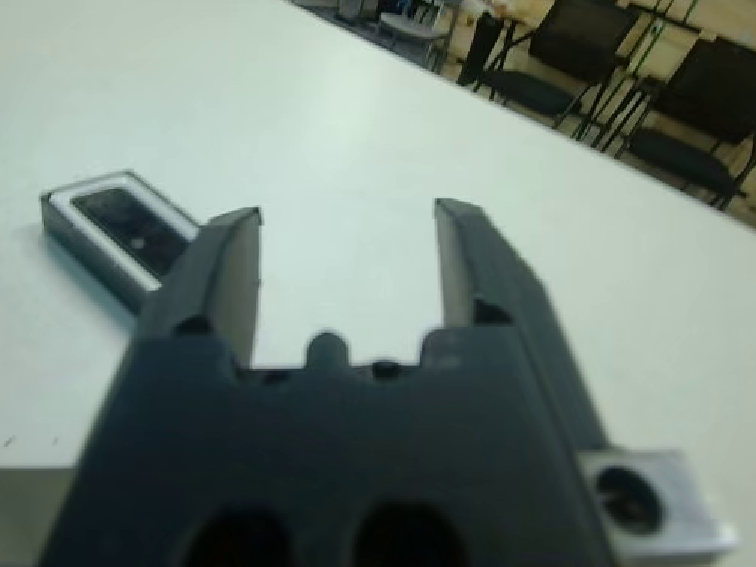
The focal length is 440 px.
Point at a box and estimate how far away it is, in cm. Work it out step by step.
Pixel: (71, 203)
Endpoints: (81, 262), (151, 188)
Span in the image = √((151 − 81)² + (262 − 188)²) = 102 px
Physical span ≈ 5.1 cm
Distance from the camera = focal length × physical span / span in the image = 440 × 5.1 / 102 = 22.0 cm
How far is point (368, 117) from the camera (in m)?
0.462
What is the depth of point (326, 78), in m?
0.521
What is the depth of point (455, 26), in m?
2.499
